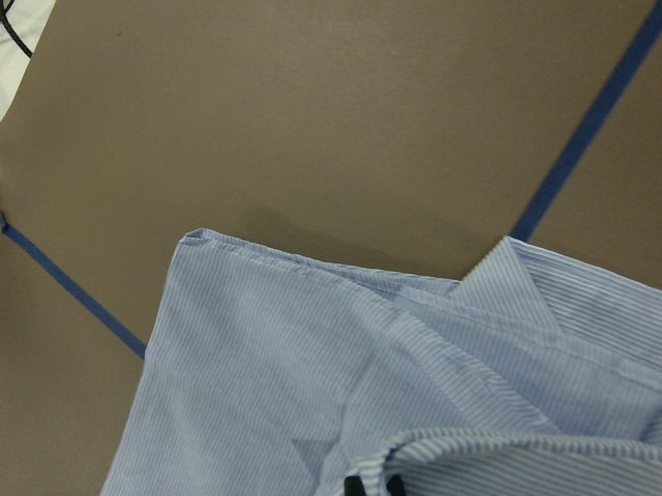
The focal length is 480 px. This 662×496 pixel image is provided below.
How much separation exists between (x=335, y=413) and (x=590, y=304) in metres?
0.151

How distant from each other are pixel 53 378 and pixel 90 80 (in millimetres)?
235

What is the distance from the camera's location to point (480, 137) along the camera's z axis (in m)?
0.261

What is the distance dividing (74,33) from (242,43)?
0.160 m

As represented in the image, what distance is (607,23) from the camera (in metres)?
0.244

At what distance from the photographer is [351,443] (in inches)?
10.88

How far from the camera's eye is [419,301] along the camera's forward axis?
0.263 m

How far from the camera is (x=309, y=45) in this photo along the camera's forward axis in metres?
0.301

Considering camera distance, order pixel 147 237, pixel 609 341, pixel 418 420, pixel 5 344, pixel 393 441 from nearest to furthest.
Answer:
pixel 393 441 < pixel 609 341 < pixel 418 420 < pixel 147 237 < pixel 5 344

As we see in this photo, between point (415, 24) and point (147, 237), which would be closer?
point (415, 24)

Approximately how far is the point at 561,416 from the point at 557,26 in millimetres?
203

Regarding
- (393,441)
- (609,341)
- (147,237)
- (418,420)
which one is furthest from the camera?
(147,237)

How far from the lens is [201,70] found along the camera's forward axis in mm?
335

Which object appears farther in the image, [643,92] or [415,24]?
[415,24]

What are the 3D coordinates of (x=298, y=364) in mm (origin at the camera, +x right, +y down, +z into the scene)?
(-21, 72, 292)

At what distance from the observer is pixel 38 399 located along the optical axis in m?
0.377

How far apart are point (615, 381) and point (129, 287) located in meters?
0.309

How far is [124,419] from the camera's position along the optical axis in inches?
13.52

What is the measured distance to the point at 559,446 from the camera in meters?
0.185

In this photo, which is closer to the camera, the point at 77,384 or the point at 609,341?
the point at 609,341

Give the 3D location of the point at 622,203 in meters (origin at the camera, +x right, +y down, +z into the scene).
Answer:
(0.144, -0.022, 0.237)

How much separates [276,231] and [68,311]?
0.189m

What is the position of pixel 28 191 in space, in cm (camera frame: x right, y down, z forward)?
(-24.9, -4.5, 39.1)
